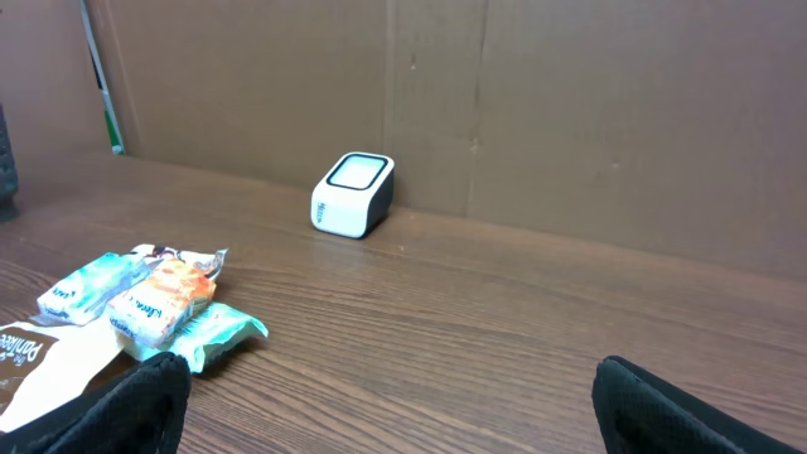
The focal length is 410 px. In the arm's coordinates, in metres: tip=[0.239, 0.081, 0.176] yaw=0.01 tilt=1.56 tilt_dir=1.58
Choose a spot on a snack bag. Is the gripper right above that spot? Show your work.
Snack bag: at (73, 300)
Spot straight below the gripper: below the image
Gap right in the image ≈ -0.269 m
Gap up in the image ≈ 0.205 m
Image right, in the arm's axes = (cos(yaw), sin(yaw)) = (cos(0.01), sin(0.01)) = (1.000, 0.010)
Image up, in the arm's axes = (-sin(yaw), cos(yaw)) = (-0.010, 1.000)
Move = gap right * image right + gap up * image up = -0.269 * (1.000, 0.010) + 0.205 * (-0.010, 1.000) = (-0.271, 0.202) m
Target = tip + move = (0.239, 0.081) + (-0.271, 0.202) = (-0.032, 0.283) m
Length of the move = sqrt((-0.271)^2 + 0.202^2) = 0.338 m
Lined up (within 0.02 m)? 0.338 >= 0.02, so no
